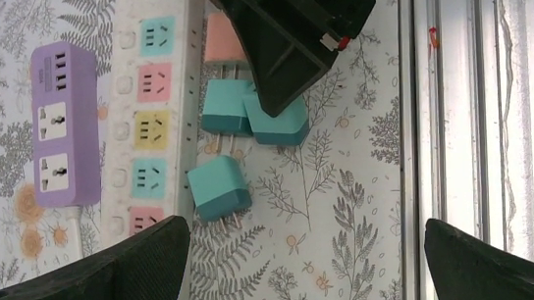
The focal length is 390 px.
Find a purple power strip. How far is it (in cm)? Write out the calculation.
Location: (66, 154)
Edge pixels: (62, 41), (68, 205)
Apparent size = sqrt((68 - 62)^2 + (205 - 41)^2) = 164 px
Actual size ≈ 15.8 cm
Distance = focal length * actual size / apparent size = 390 * 15.8 / 164 = 37.6 cm
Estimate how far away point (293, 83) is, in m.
0.247
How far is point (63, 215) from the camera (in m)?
0.390
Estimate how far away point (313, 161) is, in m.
0.323
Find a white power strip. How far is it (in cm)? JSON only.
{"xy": [158, 25], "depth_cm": 33.8}
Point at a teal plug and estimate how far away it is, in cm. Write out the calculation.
Location: (219, 186)
Edge pixels: (207, 162), (229, 215)
Apparent size = sqrt((229 - 207)^2 + (215 - 162)^2) = 57 px
Actual size ≈ 4.8 cm
Distance = focal length * actual size / apparent size = 390 * 4.8 / 57 = 32.8 cm
